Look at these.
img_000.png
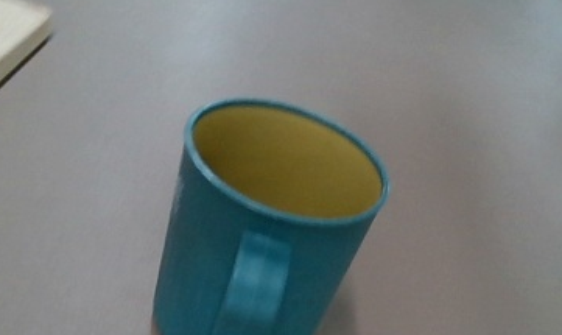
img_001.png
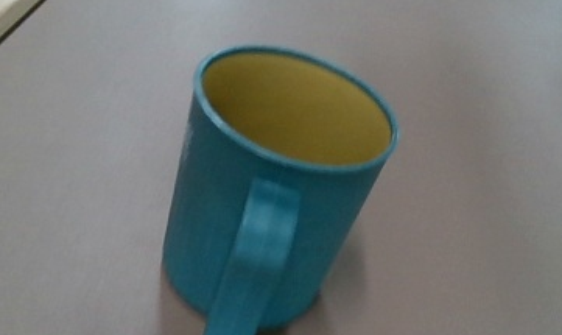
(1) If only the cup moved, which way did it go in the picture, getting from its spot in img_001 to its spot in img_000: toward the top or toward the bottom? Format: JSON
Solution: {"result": "toward the bottom"}
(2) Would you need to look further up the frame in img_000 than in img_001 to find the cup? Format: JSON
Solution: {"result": "no"}
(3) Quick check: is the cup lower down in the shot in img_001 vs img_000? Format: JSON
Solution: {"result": "no"}
